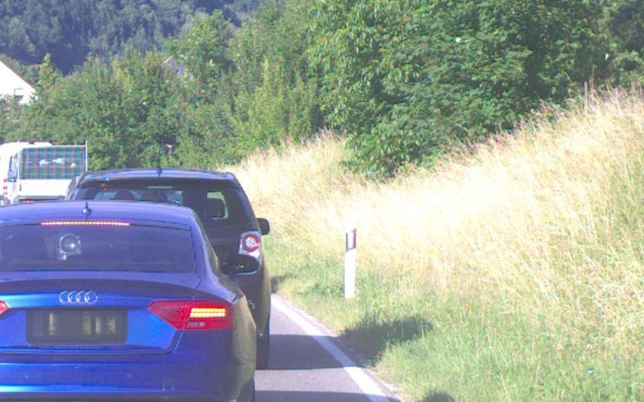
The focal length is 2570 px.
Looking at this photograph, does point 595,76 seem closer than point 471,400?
No

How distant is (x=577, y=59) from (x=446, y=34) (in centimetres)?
301

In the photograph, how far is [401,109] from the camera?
60.5m

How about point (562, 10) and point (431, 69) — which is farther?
point (431, 69)

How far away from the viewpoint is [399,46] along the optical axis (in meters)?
59.1

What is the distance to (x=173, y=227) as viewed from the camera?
13607mm

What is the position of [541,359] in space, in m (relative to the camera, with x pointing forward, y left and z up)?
(17.67, -1.50, -1.08)

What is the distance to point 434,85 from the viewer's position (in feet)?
174

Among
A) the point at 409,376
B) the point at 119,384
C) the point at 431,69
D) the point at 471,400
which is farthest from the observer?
the point at 431,69

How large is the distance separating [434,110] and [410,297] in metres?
25.5

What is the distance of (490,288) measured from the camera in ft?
84.9

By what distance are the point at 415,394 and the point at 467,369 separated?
447mm

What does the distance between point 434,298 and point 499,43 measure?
25.0 m

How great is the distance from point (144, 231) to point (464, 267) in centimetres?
1558

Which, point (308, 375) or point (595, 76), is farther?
point (595, 76)

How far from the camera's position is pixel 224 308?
1285 centimetres

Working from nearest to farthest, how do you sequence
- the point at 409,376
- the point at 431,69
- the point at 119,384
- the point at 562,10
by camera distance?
the point at 119,384 < the point at 409,376 < the point at 562,10 < the point at 431,69

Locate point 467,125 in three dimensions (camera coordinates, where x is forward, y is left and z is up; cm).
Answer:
(5190, -293, 151)

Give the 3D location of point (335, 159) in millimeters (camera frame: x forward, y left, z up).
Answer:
(68198, -340, 1088)

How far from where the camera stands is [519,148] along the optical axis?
148 ft

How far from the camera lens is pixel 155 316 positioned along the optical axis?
12.7 m

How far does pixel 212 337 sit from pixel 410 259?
2080 centimetres

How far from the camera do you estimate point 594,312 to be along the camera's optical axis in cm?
2135
